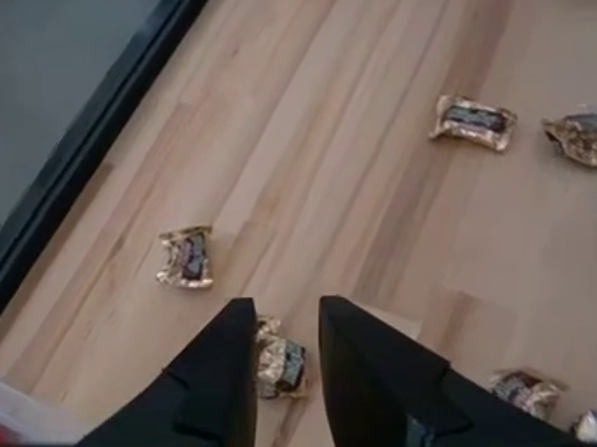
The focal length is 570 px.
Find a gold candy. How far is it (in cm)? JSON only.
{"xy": [474, 122], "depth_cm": 37.0}
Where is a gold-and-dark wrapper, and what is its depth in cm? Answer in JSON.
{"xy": [524, 386], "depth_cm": 27.7}
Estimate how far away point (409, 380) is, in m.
0.071
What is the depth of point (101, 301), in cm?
41.3
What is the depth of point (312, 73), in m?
0.457
